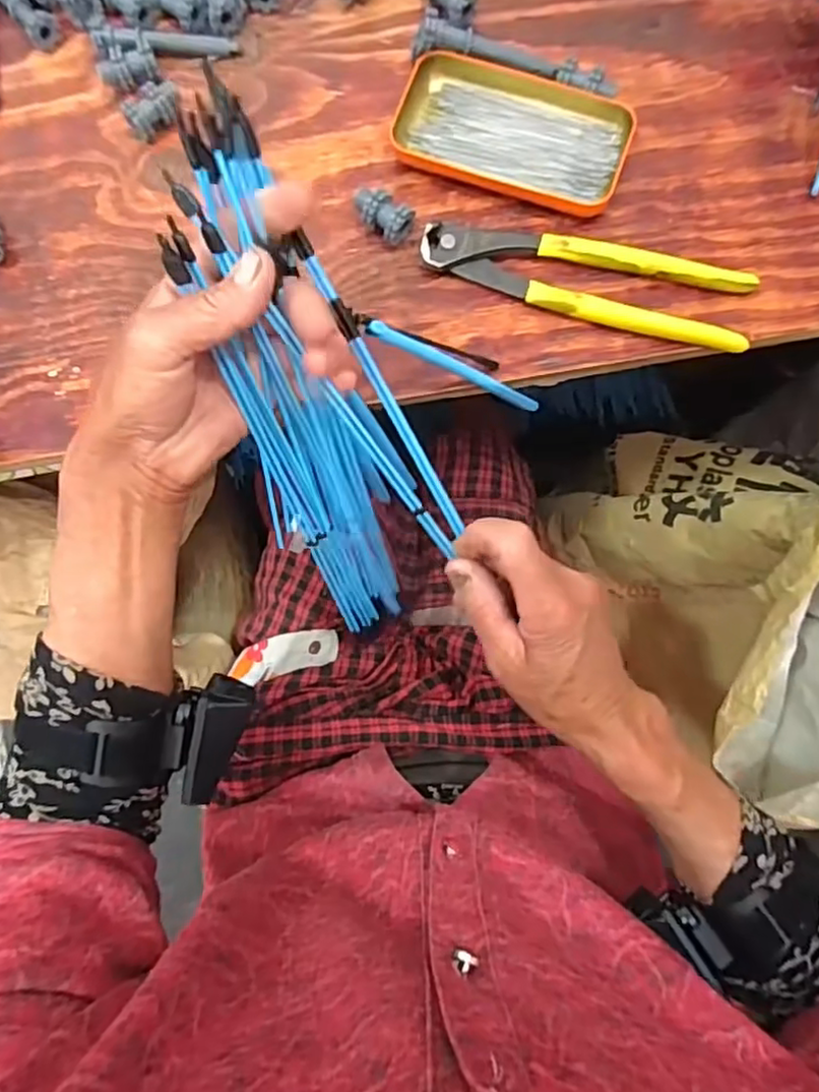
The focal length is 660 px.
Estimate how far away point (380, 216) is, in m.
0.402
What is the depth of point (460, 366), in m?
0.382
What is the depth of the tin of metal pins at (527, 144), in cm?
41.8
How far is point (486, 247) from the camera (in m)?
0.393
